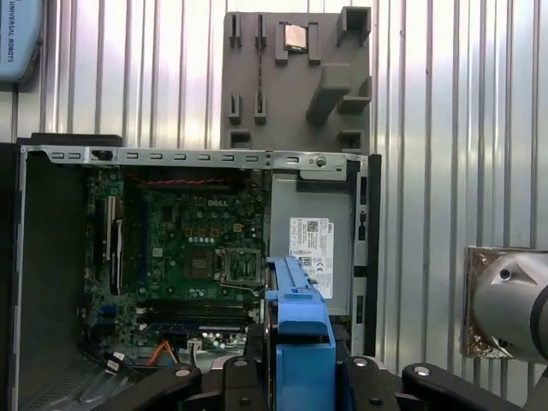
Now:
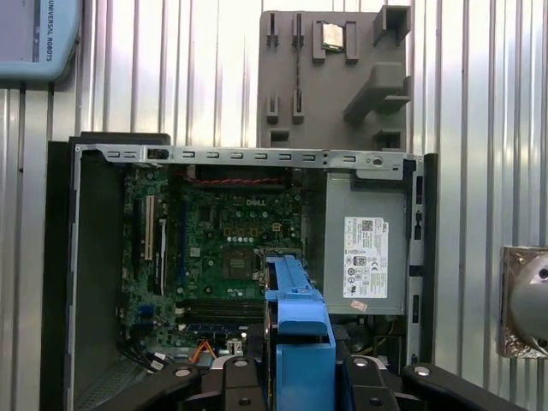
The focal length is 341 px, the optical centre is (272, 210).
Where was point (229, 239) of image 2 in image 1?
[191, 239]
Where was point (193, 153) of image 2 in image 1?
[136, 154]
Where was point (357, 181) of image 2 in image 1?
[301, 181]
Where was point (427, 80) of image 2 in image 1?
[391, 81]
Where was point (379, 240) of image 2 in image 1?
[325, 240]
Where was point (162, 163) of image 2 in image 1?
[108, 164]
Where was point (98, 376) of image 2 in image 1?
[55, 375]
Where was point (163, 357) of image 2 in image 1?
[122, 357]
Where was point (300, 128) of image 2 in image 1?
[263, 129]
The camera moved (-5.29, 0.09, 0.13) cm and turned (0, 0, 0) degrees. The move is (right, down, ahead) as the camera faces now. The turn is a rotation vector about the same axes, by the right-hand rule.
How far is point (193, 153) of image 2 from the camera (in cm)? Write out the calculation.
In image 1: (136, 154)
Lens distortion: small
Without the rotation = (136, 154) rotated by (0, 0, 0) degrees = (136, 154)
Parallax in x = 136 − 193 = -57 px
Pixels from centre = 136 − 272 = -136 px
Depth = (focal length × move right − pixels from centre × move ahead) / parallax = (341 × (-5.29) − (-136) × 0.13) / (-57) = (-1803.89 − (-17.68)) / (-57) = -1786.21 / (-57) = 31.3 cm
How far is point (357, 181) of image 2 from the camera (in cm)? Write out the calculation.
In image 1: (301, 181)
Lens distortion: small
Without the rotation = (301, 181) rotated by (0, 0, 0) degrees = (301, 181)
Parallax in x = 301 − 357 = -56 px
Pixels from centre = 301 − 272 = 29 px
Depth = (focal length × move right − pixels from centre × move ahead) / parallax = (341 × (-5.29) − 29 × 0.13) / (-56) = (-1803.89 − 3.77) / (-56) = -1807.66 / (-56) = 32.3 cm
